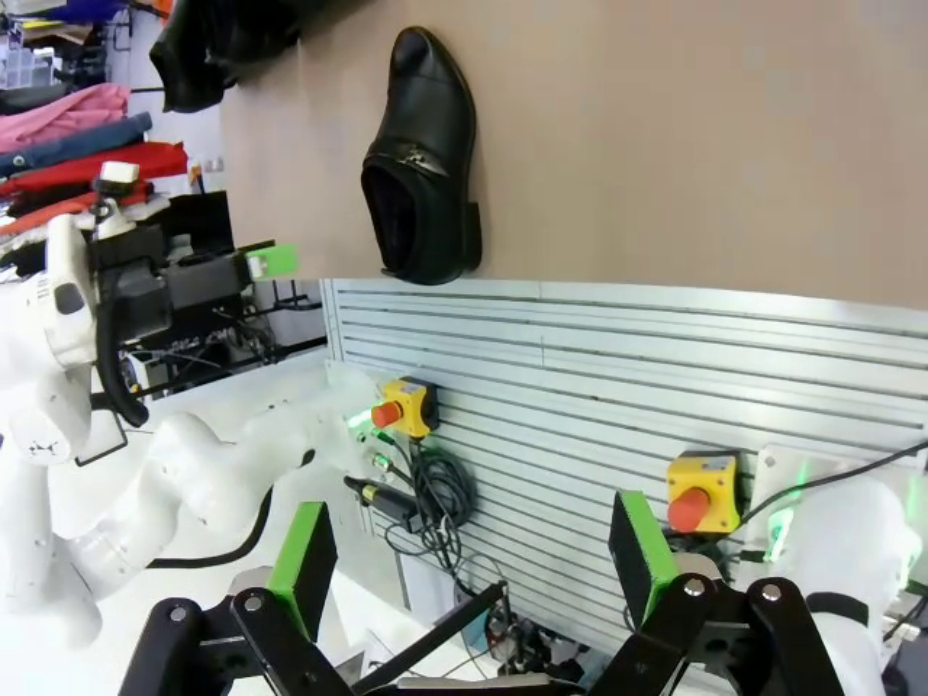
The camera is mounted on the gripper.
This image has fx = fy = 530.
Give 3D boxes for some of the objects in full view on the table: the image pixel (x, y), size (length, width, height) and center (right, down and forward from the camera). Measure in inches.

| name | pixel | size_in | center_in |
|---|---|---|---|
| black leather shoe | [415, 177] | [10.3, 3.1, 3.6] | [-1.5, -7.7, 19.3] |

